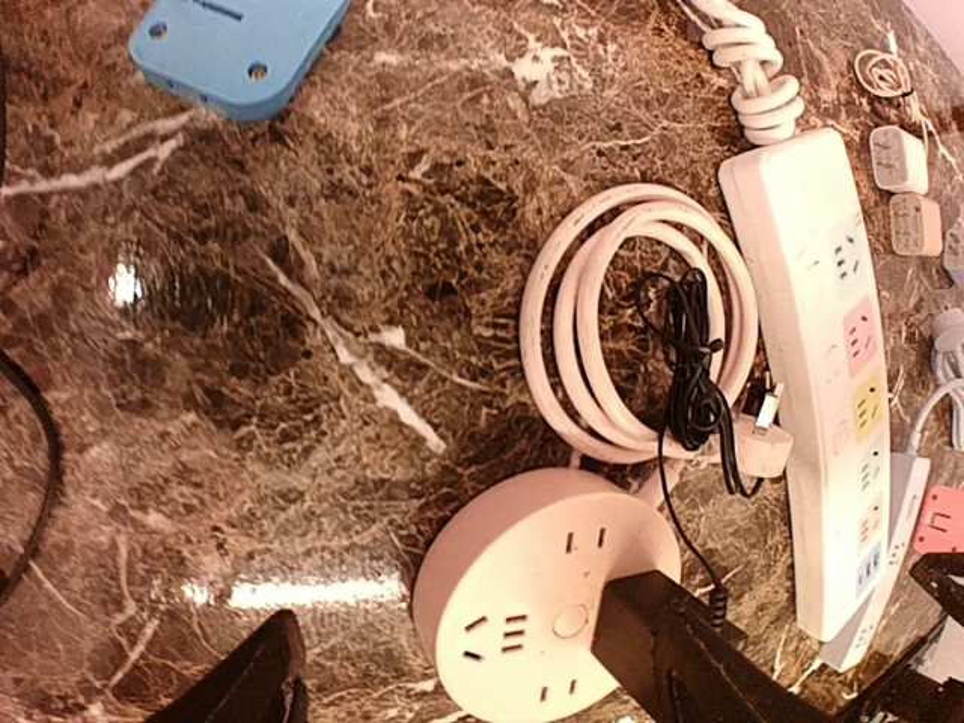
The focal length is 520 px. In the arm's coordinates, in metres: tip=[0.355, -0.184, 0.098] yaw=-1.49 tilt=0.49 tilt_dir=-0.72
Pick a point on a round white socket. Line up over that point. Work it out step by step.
Round white socket: pixel (506, 595)
Going straight down, the gripper lands at: (393, 506)
Offset right in the image ≈ 0.029 m
Offset up in the image ≈ -0.025 m
Image right, in the arm's axes = (cos(yaw), sin(yaw)) = (cos(-1.49), sin(-1.49)) = (0.081, -0.997)
Image up, in the arm's axes = (-sin(yaw), cos(yaw)) = (0.997, 0.081)
Move = offset right × image right + offset up × image up = 0.029 × (0.081, -0.997) + (-0.025) × (0.997, 0.081) = (-0.023, -0.031) m
Target = tip + move = (0.355, -0.184) + (-0.023, -0.031) = (0.332, -0.215) m
Distance to move = √((-0.023)² + (-0.031)²) = 0.039 m
Lined up before the move (within 0.02 m)? 0.039 ≥ 0.02, so no
